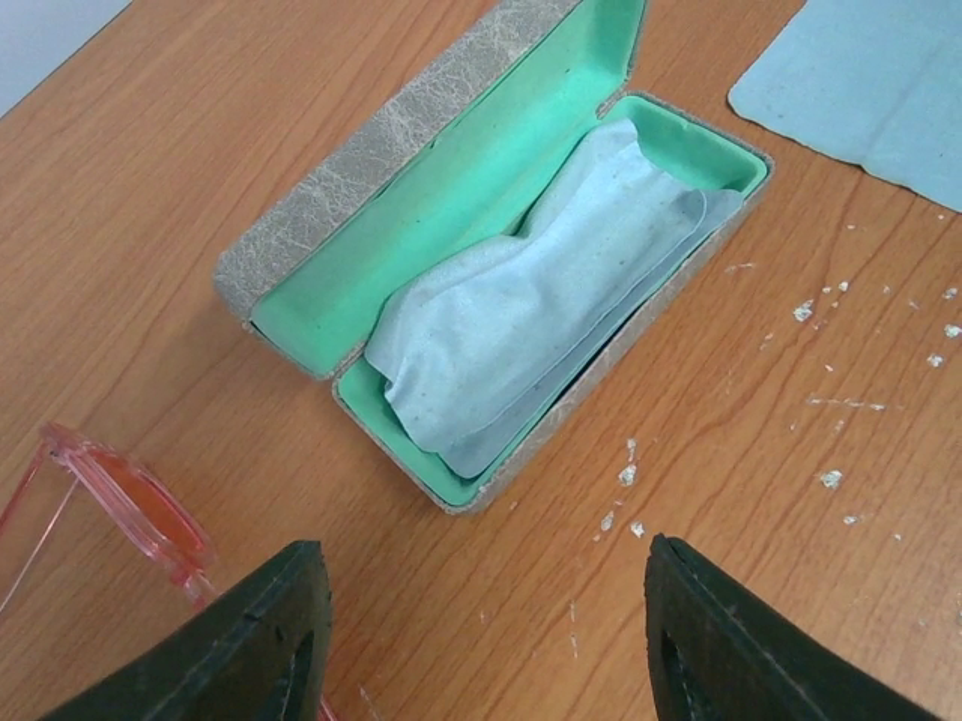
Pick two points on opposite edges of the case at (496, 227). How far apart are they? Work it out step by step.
Physical span ≈ 15.6 cm
Endpoints: (338, 399), (623, 91)
Span in pixels = √((623 - 338)² + (399 - 91)²) = 420 px
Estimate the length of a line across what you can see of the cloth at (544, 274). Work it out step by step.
Physical span ≈ 13.3 cm
Endpoints: (402, 421), (651, 164)
Span in pixels = √((651 - 402)² + (421 - 164)²) = 358 px
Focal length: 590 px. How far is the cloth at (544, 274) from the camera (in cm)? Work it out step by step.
Depth = focal length × physical span / span in pixels = 590 × 13.3 / 358 = 21.9 cm
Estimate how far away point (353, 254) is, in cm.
18.5
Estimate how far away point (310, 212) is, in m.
0.142
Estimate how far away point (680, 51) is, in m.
0.248
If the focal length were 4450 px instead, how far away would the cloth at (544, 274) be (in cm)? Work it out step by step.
Depth = focal length × physical span / span in pixels = 4450 × 13.3 / 358 = 165.3 cm
